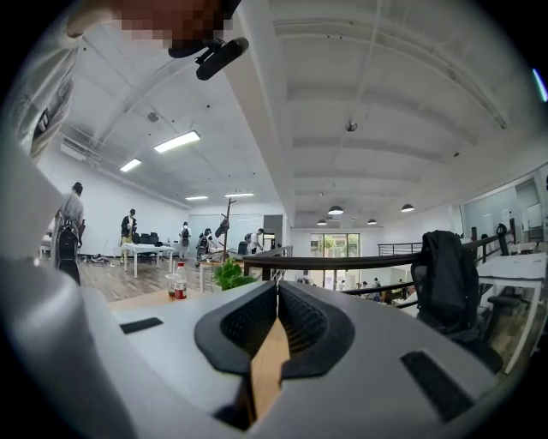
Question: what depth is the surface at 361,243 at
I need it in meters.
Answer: 6.718 meters

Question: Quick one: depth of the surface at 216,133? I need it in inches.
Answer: 117.1 inches

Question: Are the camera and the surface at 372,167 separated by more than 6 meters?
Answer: No

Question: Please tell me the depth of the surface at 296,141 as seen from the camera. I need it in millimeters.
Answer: 3343 millimeters

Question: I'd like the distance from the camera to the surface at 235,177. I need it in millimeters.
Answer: 5386 millimeters

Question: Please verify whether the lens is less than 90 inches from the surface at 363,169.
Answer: No

